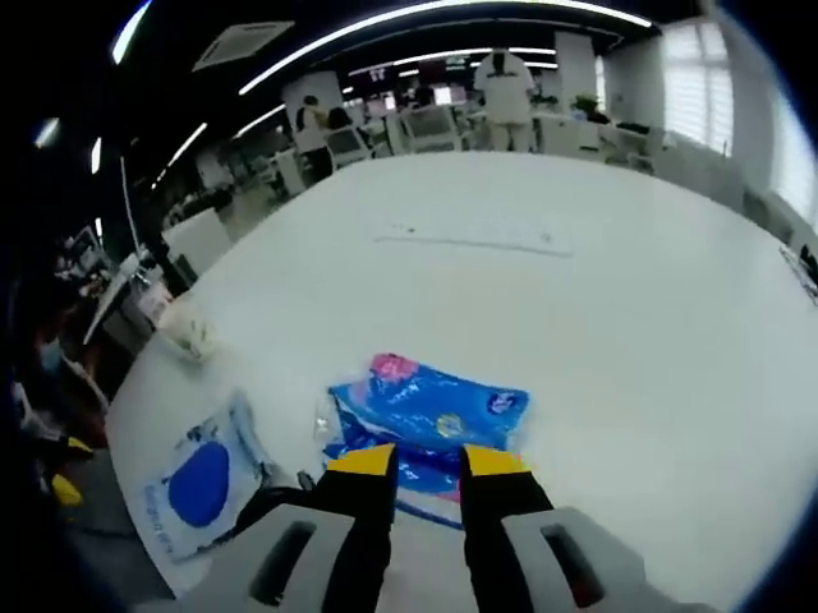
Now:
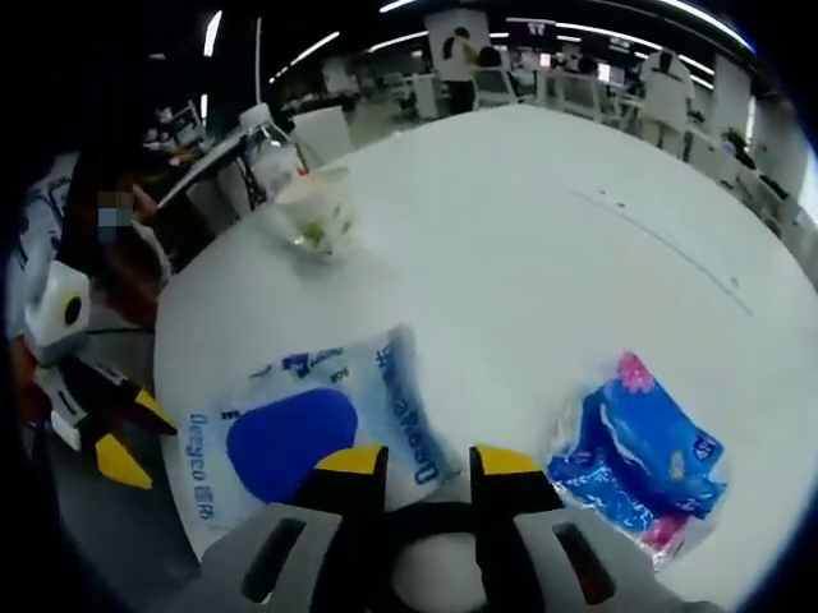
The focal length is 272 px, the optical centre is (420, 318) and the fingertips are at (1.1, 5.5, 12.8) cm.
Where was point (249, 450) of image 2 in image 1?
[183, 497]
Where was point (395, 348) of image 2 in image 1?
[233, 404]
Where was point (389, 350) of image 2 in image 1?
[232, 407]
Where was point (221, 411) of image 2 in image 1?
[161, 479]
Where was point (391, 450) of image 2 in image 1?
[243, 468]
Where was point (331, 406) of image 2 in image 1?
[213, 451]
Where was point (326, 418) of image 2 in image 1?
[212, 459]
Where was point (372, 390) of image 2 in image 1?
[230, 434]
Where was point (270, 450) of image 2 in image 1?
[191, 491]
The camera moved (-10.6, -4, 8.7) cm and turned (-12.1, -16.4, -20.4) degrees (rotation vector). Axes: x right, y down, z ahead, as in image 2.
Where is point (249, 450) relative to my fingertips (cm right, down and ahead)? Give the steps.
In image 1: (183, 497)
Lens distortion: too large to triangulate
Depth ≈ 14.8 cm
Right of the camera ≈ -12.2 cm
Down from the camera ≈ 9.4 cm
Offset = (right, down, depth) - fingertips = (-12.2, 9.4, 14.8) - (1.1, 5.5, 12.8) = (-13.3, 3.9, 2.0) cm
Between the fingers? no
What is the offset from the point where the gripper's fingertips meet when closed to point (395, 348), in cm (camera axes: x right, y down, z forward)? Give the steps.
In image 1: (233, 404)
Lens distortion: too large to triangulate
Depth ≈ 16.5 cm
Right of the camera = (x - centre x) · depth / focal length = (395 - 420) · 16.5 / 272 = -1.5 cm
Down from the camera = (y - centre y) · depth / focal length = (348 - 318) · 16.5 / 272 = 1.8 cm
Offset = (right, down, depth) - fingertips = (-1.5, 1.8, 16.5) - (1.1, 5.5, 12.8) = (-2.6, -3.7, 3.7) cm
Between the fingers? no
